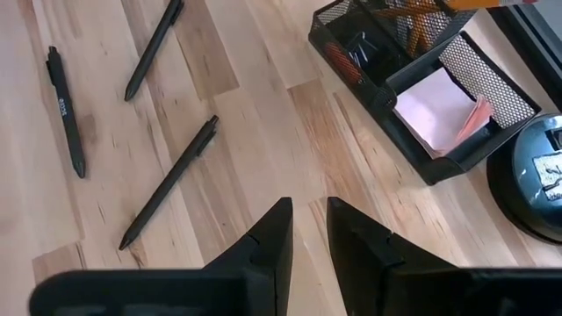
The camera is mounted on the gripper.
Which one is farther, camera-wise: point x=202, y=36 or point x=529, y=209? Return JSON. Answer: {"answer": "point x=202, y=36"}
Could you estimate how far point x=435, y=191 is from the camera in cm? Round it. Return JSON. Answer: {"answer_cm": 28}
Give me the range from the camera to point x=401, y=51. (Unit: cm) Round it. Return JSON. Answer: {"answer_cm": 28}
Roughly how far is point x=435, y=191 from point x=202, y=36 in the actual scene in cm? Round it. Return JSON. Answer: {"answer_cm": 29}
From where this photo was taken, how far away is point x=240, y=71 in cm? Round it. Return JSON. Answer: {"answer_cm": 30}
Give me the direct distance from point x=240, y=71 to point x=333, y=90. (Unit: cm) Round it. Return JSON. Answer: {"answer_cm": 10}
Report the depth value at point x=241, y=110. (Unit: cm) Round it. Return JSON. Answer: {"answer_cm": 29}
